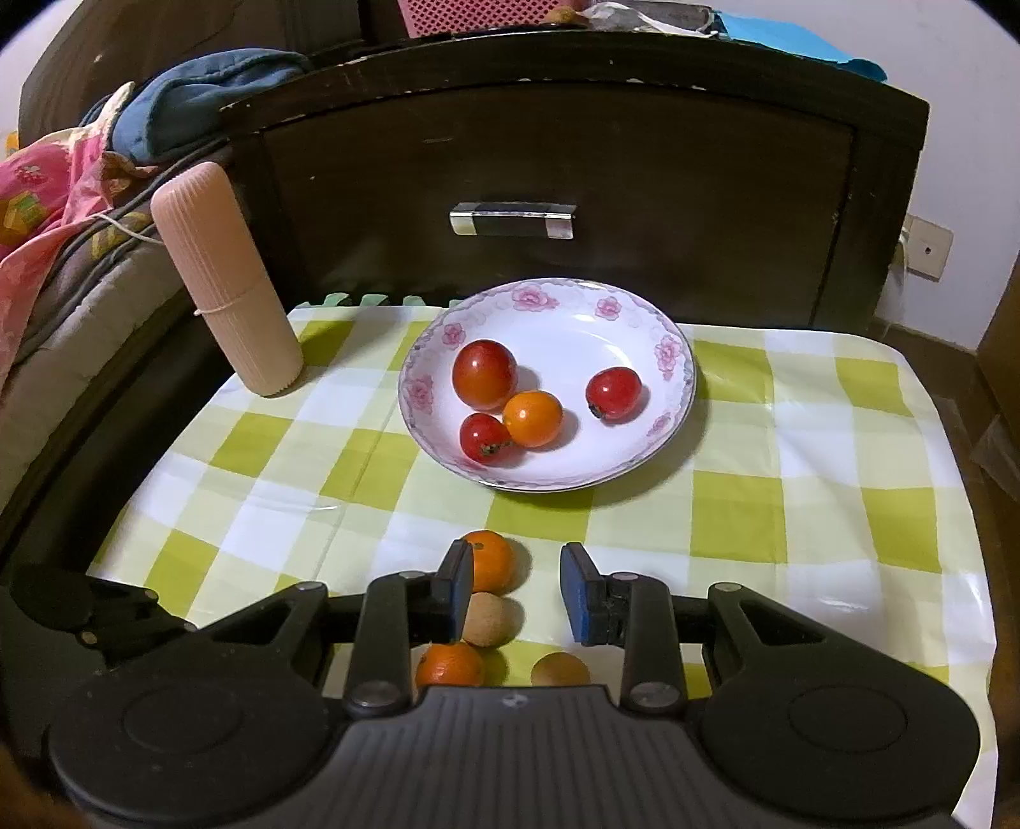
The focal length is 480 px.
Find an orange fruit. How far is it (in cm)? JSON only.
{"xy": [494, 553], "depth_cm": 23.0}
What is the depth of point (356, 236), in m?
0.38
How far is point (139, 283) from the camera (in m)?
0.30
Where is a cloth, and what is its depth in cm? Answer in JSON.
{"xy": [809, 479], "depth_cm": 24.8}
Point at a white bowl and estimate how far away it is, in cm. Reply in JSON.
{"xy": [565, 329], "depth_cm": 34.6}
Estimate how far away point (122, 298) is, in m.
0.28
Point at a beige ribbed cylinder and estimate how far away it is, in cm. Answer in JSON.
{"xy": [196, 211], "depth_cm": 22.5}
